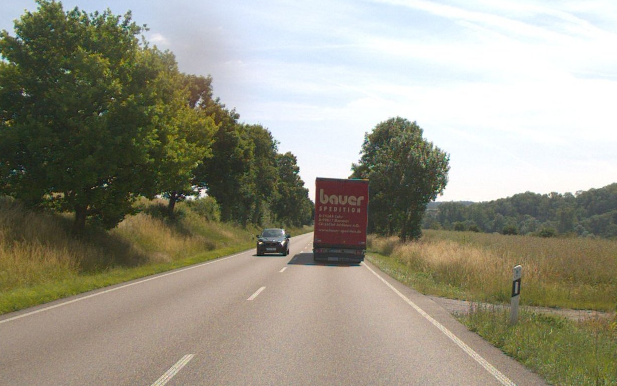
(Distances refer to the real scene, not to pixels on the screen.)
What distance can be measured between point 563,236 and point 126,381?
26486 mm

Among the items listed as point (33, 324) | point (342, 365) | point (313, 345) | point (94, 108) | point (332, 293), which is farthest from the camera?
point (94, 108)

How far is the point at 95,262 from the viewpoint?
27.2 m

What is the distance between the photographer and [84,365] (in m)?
9.21

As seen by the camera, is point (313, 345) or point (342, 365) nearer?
point (342, 365)

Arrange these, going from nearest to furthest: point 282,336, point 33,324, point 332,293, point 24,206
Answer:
point 282,336 → point 33,324 → point 332,293 → point 24,206

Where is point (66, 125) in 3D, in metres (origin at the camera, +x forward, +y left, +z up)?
(32.29, 9.41, 2.47)

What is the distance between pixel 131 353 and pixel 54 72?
21.7m

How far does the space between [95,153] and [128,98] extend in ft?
13.8

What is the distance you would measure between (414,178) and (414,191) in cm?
196

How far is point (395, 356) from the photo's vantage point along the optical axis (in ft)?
32.4

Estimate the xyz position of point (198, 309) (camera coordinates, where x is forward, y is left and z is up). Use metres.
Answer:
(15.50, 2.09, -2.11)

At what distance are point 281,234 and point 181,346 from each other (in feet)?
131

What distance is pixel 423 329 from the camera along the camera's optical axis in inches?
506

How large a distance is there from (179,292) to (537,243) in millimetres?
16264

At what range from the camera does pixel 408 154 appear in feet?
201

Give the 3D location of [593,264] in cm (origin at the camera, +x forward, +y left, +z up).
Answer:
(2352, -837, -198)

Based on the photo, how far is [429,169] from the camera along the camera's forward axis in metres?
59.3

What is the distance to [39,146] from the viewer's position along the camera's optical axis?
1100 inches

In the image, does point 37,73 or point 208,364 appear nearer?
point 208,364

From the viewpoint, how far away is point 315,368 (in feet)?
29.7

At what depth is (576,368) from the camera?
8.53m

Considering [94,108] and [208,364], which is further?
[94,108]
